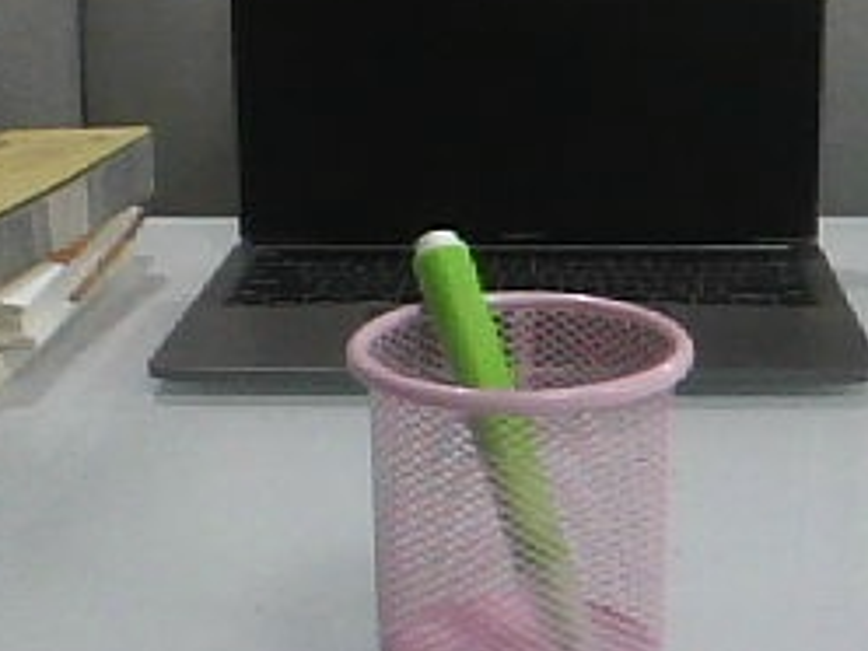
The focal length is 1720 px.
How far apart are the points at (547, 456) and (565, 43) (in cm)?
50.9
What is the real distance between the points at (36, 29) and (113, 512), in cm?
77.3
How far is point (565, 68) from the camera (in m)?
0.874
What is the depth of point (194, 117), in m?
1.238
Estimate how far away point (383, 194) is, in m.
0.892
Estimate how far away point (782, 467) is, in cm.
64.2
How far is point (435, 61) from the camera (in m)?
0.878
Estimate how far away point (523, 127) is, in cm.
88.5
